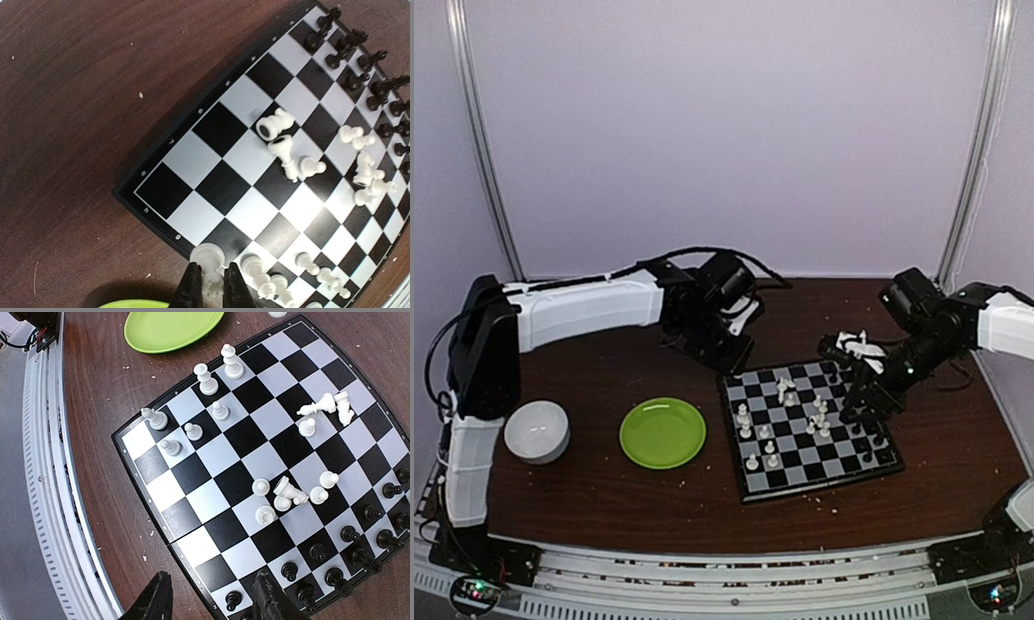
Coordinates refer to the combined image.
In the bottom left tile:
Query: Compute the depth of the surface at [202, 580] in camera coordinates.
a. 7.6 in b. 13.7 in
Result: a
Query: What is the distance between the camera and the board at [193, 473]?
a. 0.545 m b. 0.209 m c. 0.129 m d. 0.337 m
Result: b
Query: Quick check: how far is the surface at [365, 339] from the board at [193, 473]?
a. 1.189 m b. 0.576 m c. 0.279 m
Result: c
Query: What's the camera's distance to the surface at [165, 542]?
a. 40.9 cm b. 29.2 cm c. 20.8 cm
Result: c
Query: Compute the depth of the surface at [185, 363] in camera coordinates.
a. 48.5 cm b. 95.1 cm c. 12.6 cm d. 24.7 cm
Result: d
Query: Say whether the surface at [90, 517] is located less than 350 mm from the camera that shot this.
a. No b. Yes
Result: b
